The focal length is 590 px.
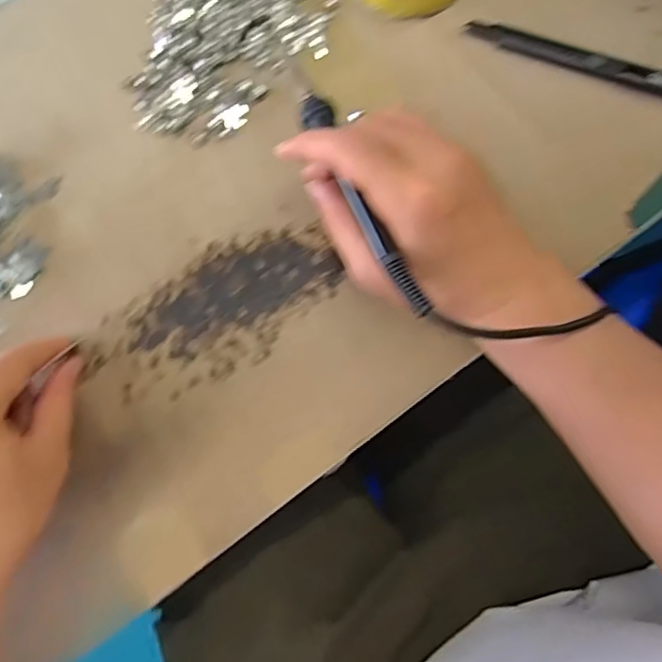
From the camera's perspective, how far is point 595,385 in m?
0.323

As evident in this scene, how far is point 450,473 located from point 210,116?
0.324 m

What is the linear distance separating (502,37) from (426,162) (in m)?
0.164

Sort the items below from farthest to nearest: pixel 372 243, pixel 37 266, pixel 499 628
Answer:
1. pixel 499 628
2. pixel 37 266
3. pixel 372 243

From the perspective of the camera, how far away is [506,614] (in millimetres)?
414

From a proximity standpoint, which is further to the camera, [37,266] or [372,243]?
[37,266]

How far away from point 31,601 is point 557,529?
1.165 feet

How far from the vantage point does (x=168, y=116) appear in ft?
1.238

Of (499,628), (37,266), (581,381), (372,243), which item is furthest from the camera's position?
(499,628)

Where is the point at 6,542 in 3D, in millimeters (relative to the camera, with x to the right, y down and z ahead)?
(-153, 97, 280)

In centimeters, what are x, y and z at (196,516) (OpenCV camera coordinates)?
(-7.8, 10.2, 34.4)

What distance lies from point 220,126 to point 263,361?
0.525ft

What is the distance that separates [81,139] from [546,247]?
313mm

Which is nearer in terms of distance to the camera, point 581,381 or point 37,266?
point 581,381

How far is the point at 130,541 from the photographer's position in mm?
339

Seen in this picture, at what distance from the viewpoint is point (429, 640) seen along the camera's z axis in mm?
449

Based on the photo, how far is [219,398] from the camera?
354 millimetres

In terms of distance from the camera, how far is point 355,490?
460mm

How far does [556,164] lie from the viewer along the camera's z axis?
14.53 inches

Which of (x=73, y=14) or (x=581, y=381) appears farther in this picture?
(x=73, y=14)

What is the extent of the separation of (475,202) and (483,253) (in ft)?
0.088

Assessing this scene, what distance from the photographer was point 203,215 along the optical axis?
37.1 cm

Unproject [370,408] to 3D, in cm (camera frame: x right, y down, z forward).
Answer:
(2.2, 4.3, 35.5)
